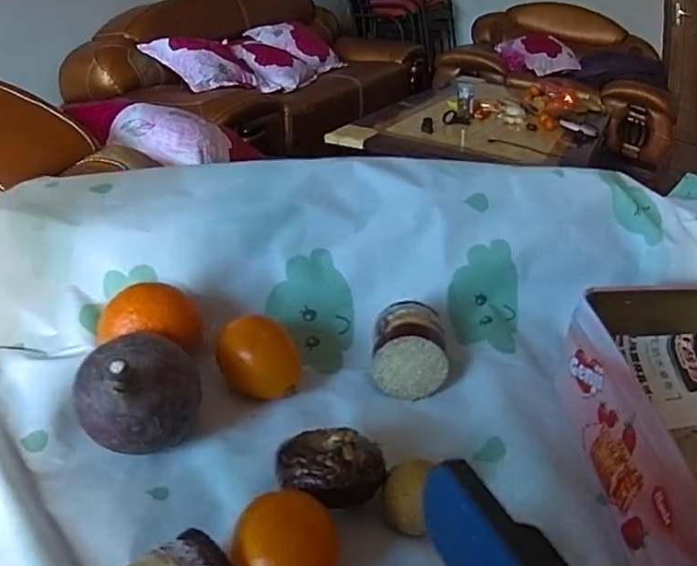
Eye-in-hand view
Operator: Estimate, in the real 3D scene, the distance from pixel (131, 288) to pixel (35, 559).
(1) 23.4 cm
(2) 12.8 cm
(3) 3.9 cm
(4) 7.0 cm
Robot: 2
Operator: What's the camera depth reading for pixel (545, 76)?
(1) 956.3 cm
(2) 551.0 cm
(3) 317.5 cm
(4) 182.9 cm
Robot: 3
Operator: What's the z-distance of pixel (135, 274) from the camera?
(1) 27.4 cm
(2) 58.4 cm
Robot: 1
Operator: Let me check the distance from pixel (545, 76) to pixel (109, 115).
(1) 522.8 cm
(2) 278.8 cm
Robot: 2
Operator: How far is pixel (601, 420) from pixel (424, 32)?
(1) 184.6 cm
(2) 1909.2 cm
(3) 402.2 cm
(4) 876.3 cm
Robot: 3
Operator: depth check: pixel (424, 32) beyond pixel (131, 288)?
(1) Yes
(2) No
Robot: 1
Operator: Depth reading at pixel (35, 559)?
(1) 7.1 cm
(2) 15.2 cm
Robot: 2
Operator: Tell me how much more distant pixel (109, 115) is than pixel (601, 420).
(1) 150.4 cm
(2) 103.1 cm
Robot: 2
